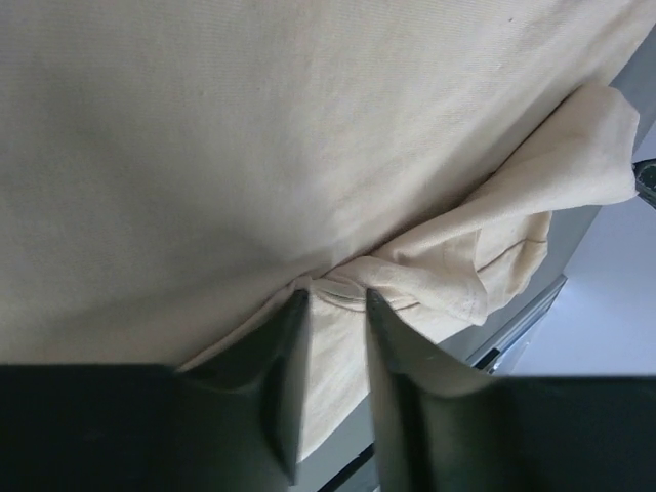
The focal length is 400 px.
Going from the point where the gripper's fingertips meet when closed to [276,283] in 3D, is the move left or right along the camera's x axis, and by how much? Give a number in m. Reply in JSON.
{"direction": "left", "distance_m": 0.020}

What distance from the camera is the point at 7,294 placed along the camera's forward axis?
0.08 meters

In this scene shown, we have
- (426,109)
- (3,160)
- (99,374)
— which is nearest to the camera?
(99,374)

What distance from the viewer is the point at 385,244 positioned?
168 millimetres

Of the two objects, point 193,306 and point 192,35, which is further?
point 193,306

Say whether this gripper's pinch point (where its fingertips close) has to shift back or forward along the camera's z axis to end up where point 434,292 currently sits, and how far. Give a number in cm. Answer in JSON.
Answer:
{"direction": "forward", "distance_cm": 3.8}

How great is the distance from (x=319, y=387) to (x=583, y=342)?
68.8 cm

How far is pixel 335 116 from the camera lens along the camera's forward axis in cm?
10.6

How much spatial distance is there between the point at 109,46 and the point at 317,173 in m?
0.06

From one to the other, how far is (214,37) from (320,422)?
0.17 metres

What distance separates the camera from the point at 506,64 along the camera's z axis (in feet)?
0.48

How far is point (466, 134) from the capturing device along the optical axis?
6.35 inches

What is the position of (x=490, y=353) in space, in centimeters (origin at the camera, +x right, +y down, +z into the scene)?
(21.4, 14.5, 54.2)

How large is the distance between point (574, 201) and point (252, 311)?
17.1cm

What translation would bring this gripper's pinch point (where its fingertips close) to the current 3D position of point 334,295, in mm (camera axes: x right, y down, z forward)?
(0, -1, -1)

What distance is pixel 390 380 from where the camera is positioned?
0.07m

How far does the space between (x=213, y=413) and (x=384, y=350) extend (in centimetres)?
5.0

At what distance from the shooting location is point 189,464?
43 millimetres

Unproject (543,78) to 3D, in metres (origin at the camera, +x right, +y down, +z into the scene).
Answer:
(0.092, -0.074, 0.174)

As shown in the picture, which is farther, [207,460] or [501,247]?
[501,247]

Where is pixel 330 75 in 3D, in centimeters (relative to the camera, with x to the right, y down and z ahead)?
(-0.1, -4.1, 9.6)

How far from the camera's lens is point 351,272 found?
154mm

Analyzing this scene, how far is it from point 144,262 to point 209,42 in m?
0.05

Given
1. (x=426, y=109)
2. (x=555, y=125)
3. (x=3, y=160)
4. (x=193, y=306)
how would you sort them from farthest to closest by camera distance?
(x=555, y=125) → (x=426, y=109) → (x=193, y=306) → (x=3, y=160)

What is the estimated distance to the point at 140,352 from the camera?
10.6 cm

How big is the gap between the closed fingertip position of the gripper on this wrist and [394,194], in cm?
4.5

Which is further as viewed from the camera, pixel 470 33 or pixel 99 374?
pixel 470 33
